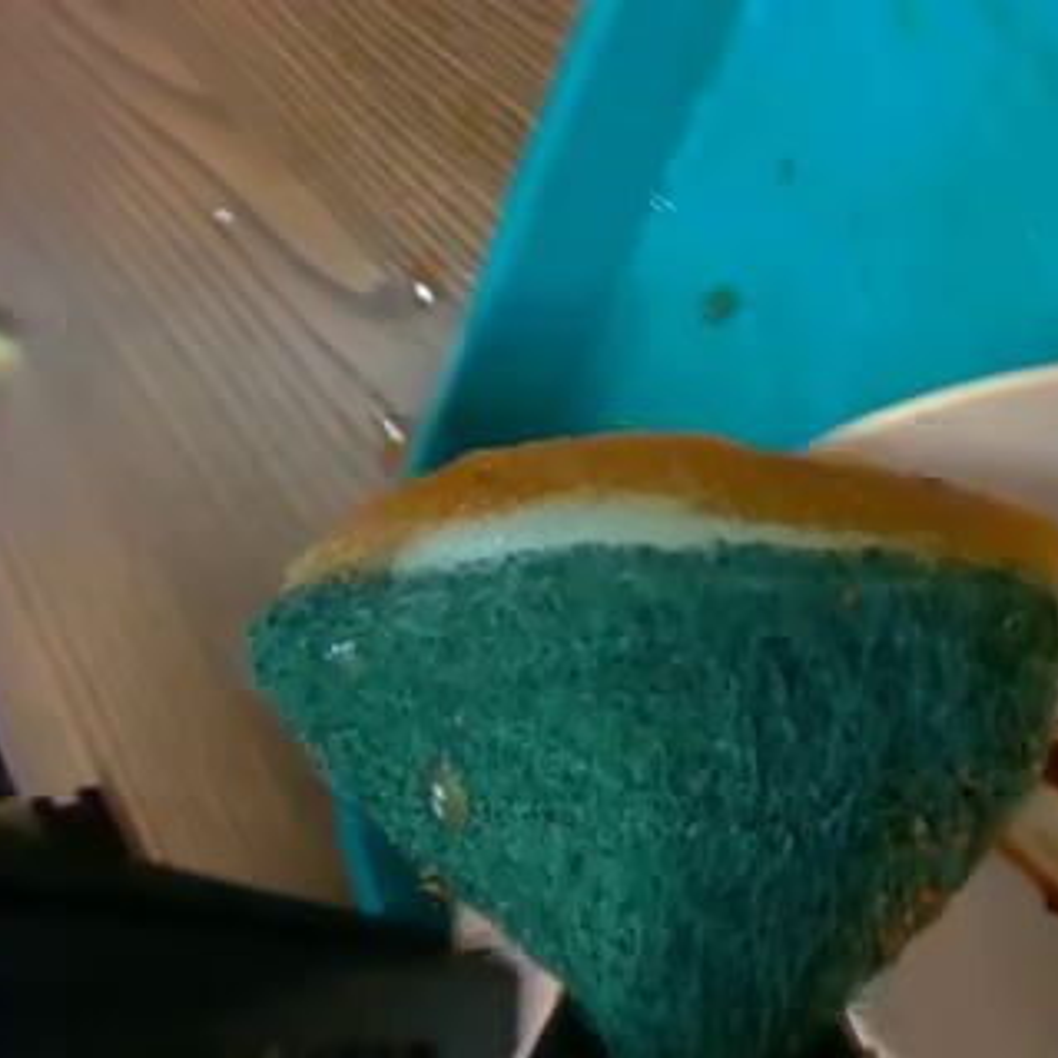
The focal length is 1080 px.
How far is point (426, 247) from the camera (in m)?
0.204
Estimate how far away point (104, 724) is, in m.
0.320
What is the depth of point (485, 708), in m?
0.072
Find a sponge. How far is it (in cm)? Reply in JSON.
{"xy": [661, 661], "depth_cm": 6.8}
